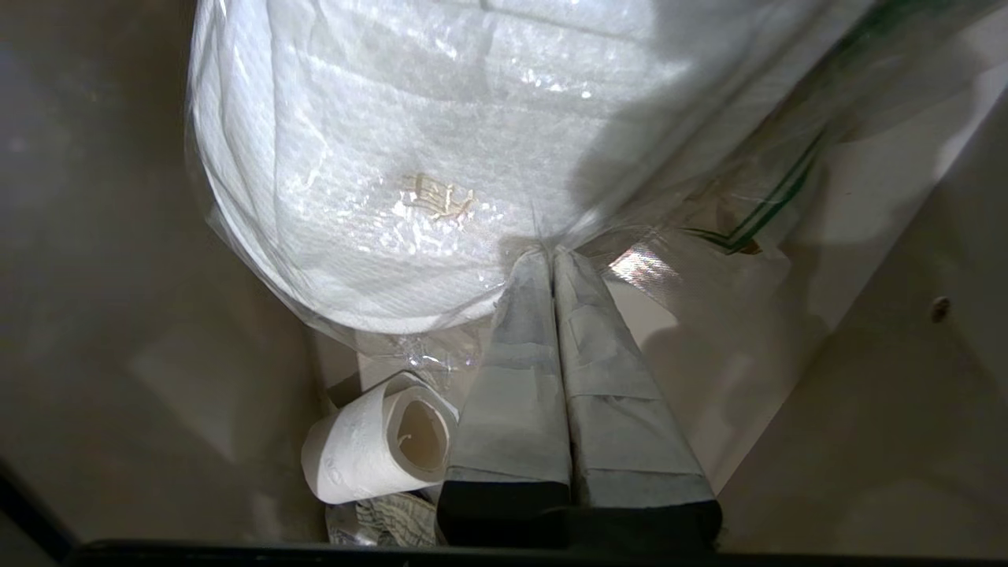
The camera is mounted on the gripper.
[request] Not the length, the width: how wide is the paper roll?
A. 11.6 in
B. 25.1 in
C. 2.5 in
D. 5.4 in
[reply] C
